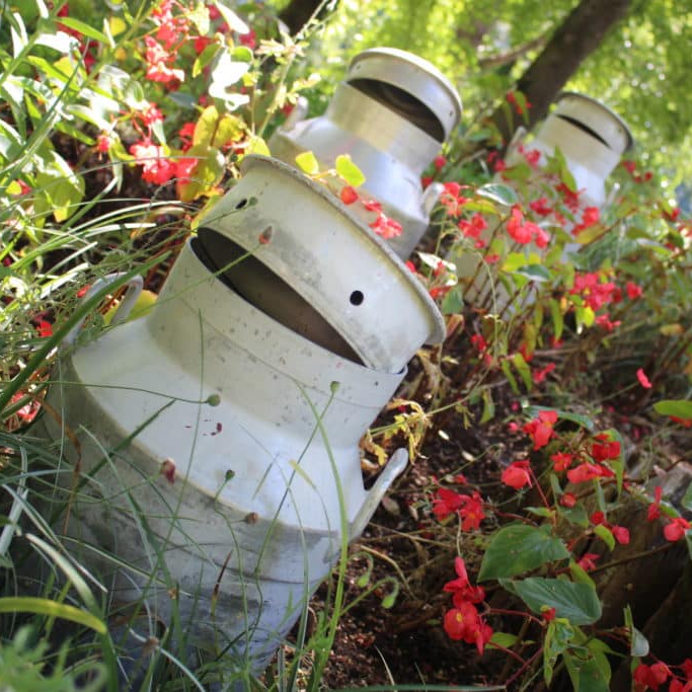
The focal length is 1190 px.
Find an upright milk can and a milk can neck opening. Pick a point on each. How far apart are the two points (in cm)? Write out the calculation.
Upright milk can: pixel (382, 133), depth ~ 177.6 cm
Milk can neck opening: pixel (267, 292), depth ~ 120.7 cm
Offset across the image ~ 27.9 cm
Depth offset = 177.6 - 120.7 = 56.9 cm
Total distance = sqrt(offset across the image**2 + depth offset**2) = sqrt(27.9**2 + 56.9**2) = 63.4 cm
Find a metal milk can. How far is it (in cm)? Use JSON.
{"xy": [239, 415], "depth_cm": 112.3}
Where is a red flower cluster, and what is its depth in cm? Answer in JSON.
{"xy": [466, 610], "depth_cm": 118.6}
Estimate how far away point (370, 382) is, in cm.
115.2
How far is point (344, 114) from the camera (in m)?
1.797
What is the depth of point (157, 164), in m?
1.470
